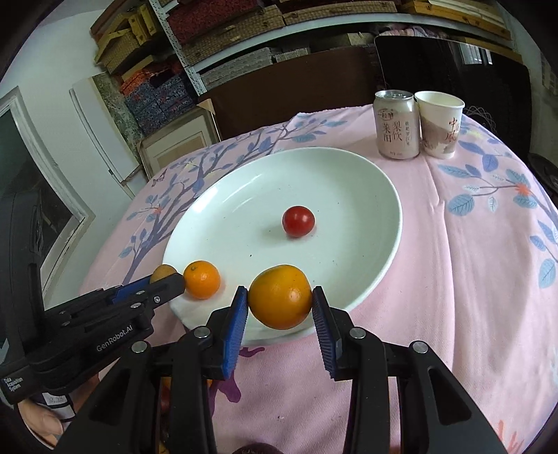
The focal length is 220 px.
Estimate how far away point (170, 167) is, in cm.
54.7
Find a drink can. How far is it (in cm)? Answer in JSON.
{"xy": [396, 109], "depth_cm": 20.1}
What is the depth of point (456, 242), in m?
0.15
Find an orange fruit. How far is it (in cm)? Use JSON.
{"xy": [279, 295], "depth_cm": 10.9}
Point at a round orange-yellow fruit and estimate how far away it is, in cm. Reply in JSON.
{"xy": [163, 270], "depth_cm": 16.9}
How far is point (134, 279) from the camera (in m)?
0.28
